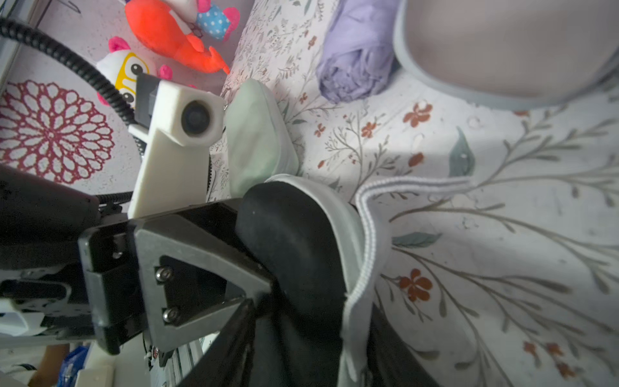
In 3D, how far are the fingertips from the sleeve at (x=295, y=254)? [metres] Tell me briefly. Measured at the fingertips, my distance to the sleeve at (x=295, y=254) is 0.029 metres.
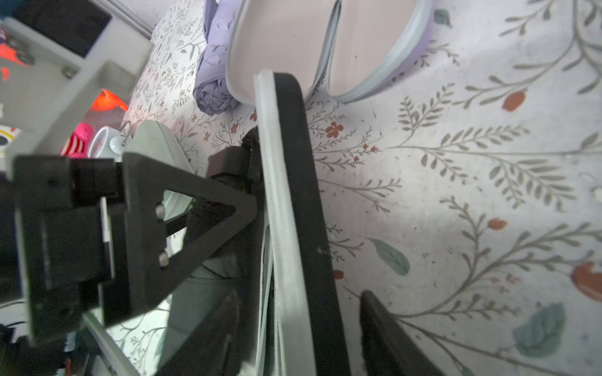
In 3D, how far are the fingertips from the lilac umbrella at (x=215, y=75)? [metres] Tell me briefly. Measured at the fingertips, my distance to the lilac umbrella at (x=215, y=75) is 0.227 metres.
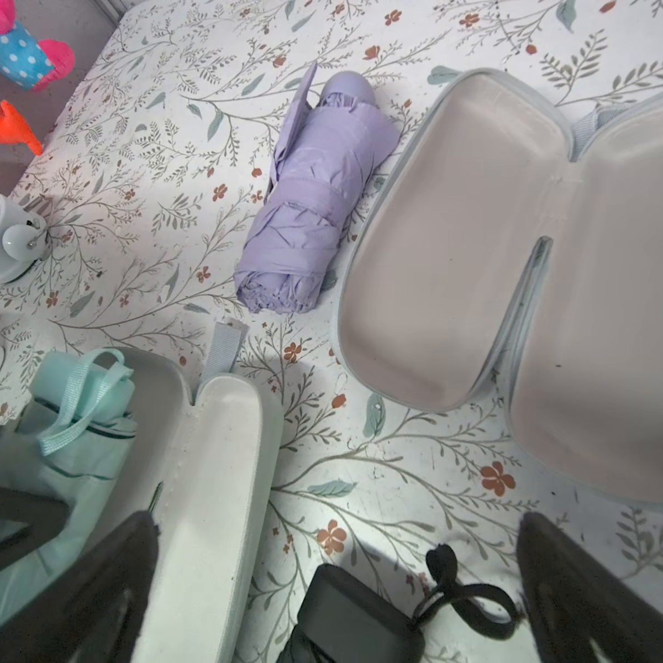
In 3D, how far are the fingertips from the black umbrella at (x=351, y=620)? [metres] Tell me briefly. Measured at the fingertips, my distance to the black umbrella at (x=351, y=620) is 0.092 metres.
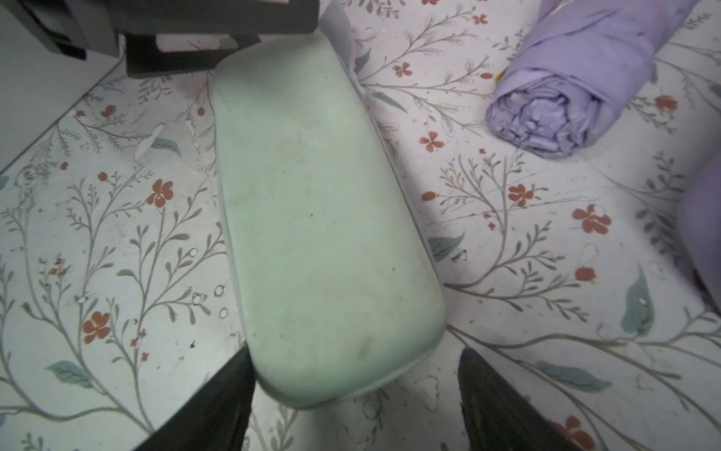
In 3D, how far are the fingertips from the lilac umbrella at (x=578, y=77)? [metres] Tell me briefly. Measured at the fingertips, my distance to the lilac umbrella at (x=578, y=77) is 0.151 metres.
